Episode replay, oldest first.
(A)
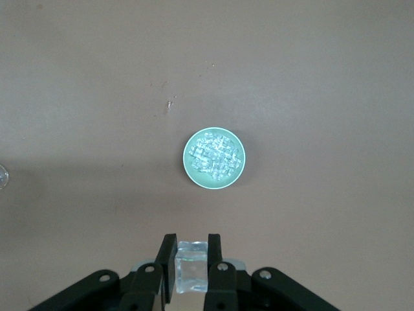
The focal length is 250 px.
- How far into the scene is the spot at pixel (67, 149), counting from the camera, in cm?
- 59.6 centimetres
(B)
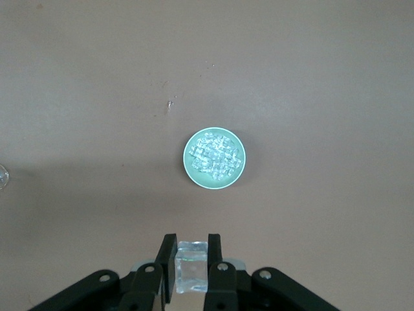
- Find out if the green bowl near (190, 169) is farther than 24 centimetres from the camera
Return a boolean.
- True
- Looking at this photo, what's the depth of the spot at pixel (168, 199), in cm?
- 60.6 centimetres
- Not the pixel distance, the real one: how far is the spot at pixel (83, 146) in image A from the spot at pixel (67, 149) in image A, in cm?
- 4.2 centimetres
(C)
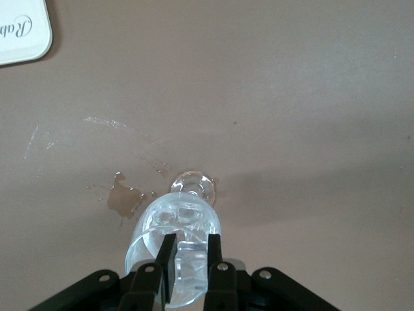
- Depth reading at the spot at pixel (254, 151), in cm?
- 36.2 centimetres
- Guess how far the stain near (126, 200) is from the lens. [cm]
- 37.6 centimetres
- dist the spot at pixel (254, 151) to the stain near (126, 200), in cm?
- 20.4 centimetres
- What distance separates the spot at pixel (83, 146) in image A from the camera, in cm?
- 59.5 centimetres
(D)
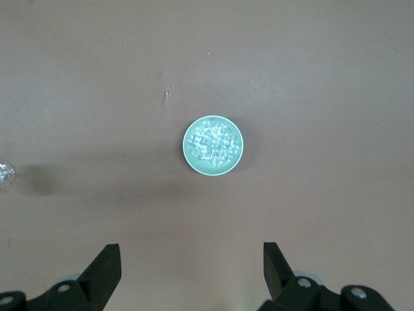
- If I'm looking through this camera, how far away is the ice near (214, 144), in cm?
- 58.6 centimetres
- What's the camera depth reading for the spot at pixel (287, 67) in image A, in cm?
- 56.7 centimetres
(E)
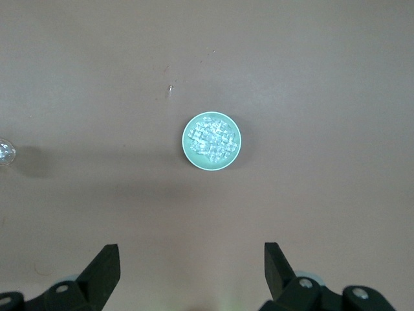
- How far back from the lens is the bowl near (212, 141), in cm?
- 60.0 centimetres
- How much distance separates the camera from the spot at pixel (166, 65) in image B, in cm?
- 57.1 centimetres
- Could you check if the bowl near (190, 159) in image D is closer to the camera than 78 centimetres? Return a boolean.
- True
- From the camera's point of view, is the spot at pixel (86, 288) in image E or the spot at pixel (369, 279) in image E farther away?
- The spot at pixel (369, 279) in image E
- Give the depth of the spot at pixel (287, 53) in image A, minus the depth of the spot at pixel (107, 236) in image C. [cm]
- 18.0 centimetres
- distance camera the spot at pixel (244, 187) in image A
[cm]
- 60.0 centimetres
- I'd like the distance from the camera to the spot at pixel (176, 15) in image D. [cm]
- 55.9 centimetres
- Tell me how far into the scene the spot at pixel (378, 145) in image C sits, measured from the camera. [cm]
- 35.6 centimetres
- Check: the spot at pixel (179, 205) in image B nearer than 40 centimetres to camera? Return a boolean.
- False
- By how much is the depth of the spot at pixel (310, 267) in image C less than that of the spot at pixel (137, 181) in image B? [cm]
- 22.1 centimetres
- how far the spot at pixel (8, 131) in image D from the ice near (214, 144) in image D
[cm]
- 50.5 centimetres
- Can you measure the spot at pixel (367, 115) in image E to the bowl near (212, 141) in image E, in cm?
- 38.4 centimetres
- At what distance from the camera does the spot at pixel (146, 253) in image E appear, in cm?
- 67.5 centimetres
